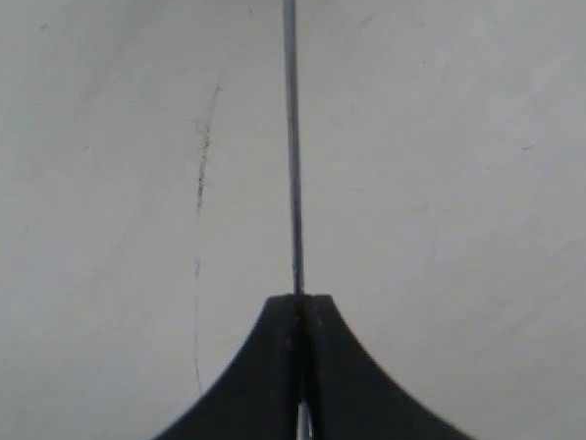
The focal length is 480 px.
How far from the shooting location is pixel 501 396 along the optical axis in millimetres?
237

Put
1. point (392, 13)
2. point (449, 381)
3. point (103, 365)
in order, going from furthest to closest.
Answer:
point (103, 365) → point (449, 381) → point (392, 13)

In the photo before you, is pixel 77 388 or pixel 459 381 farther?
pixel 77 388

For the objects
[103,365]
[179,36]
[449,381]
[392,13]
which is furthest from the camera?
[103,365]

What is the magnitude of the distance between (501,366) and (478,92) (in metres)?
0.128

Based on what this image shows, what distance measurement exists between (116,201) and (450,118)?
0.173 meters

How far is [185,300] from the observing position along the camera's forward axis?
0.882 ft

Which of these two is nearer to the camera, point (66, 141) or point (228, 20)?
point (228, 20)

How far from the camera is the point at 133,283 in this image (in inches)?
10.80

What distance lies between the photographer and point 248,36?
0.695ft

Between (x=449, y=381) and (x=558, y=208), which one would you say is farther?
(x=449, y=381)

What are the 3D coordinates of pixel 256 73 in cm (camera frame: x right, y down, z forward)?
(-1.6, -6.6, 21.6)

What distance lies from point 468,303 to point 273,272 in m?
0.095

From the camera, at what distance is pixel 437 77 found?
7.78 inches

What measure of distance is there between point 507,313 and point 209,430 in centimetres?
19.1

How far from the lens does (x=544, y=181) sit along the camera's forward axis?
0.200m

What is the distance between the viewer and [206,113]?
0.752ft

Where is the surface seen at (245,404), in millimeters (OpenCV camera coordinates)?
(-7, 27, 74)

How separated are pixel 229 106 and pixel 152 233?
8.3cm

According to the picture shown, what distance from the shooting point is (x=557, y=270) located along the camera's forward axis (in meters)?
0.211

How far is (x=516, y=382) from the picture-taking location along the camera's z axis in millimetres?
232

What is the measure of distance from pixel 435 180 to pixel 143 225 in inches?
5.97

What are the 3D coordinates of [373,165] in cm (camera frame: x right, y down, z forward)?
(3.6, -2.5, 21.6)
